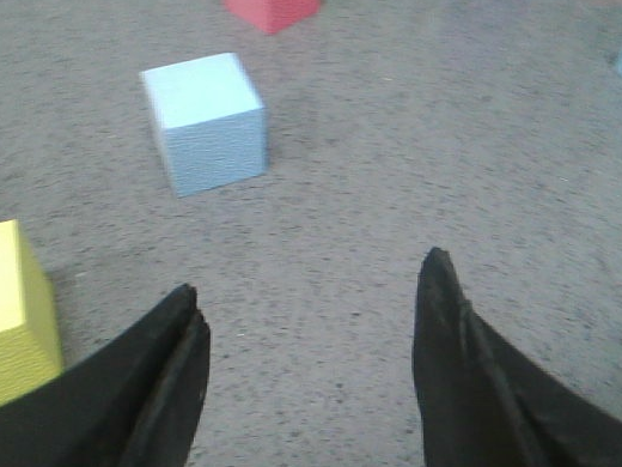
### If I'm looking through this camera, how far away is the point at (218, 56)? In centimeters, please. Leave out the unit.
37.8

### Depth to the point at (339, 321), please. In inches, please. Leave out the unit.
12.8

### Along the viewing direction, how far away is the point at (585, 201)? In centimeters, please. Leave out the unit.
38.1

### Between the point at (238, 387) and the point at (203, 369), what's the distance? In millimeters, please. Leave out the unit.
194

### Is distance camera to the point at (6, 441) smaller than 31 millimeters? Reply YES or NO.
NO

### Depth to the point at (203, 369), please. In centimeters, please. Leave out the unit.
11.5

